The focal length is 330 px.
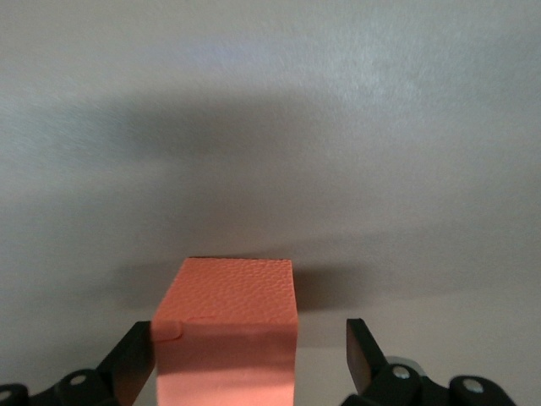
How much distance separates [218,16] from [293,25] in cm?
3.5

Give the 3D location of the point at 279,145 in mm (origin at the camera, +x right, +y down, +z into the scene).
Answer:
(4, -30, 164)

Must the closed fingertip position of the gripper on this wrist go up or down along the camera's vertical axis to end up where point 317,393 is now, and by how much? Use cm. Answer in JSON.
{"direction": "down", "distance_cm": 6.2}

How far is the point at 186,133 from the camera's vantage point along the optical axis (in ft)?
0.536

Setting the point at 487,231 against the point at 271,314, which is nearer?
the point at 271,314

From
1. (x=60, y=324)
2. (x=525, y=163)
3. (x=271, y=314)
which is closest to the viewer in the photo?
(x=271, y=314)

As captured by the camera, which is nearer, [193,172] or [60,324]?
[193,172]

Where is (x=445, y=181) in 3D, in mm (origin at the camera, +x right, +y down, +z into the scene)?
(89, -12, 167)

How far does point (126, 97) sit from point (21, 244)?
10.5cm

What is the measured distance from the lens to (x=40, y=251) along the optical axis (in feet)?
0.604

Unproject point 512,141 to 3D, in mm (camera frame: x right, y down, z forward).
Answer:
(119, -31, 161)

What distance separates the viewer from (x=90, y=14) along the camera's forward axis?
0.149m

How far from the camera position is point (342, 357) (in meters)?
0.200

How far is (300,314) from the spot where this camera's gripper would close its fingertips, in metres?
0.040

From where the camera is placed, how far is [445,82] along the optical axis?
153mm

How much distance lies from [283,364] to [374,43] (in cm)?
14.6

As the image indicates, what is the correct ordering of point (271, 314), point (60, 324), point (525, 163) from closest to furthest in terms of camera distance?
point (271, 314) → point (525, 163) → point (60, 324)

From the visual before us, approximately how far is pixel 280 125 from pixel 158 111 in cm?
6.0

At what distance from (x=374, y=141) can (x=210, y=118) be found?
0.082 m

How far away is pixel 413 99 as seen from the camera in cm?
15.6

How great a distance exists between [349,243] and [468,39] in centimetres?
11.2

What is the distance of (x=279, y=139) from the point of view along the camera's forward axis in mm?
163

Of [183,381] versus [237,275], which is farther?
[237,275]

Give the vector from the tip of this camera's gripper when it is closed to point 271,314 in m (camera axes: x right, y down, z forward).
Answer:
(0.011, -0.015, -0.030)

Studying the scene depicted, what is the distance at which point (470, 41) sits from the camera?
148mm

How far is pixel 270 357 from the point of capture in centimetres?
13.0

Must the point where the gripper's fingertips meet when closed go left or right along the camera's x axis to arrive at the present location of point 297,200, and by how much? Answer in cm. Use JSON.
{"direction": "right", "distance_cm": 2.4}
